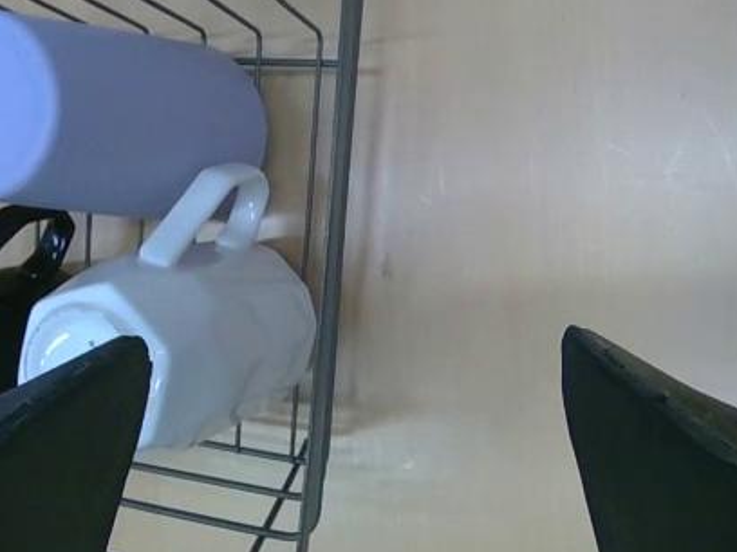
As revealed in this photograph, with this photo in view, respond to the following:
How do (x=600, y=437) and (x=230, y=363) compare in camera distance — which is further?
(x=230, y=363)

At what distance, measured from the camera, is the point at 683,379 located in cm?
32.2

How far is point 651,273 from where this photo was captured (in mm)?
322

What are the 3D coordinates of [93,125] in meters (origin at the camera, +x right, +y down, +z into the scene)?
(-0.090, -0.049, 0.233)

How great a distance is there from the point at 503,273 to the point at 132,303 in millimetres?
174

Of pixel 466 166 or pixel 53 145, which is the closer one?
pixel 53 145

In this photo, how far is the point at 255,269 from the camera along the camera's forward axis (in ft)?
1.014

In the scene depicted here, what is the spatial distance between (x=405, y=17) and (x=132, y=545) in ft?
1.051

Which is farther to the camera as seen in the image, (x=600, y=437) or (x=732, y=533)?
(x=600, y=437)

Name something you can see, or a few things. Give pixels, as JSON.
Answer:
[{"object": "black wire dish rack", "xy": [338, 163]}]

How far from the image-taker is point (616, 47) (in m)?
0.318

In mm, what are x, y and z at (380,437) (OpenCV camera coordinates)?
(6, 81, 361)

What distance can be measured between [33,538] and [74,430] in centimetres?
1.8

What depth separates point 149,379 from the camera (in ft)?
0.501

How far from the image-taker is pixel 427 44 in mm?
339

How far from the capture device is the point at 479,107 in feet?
1.100

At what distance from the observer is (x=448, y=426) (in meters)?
0.352
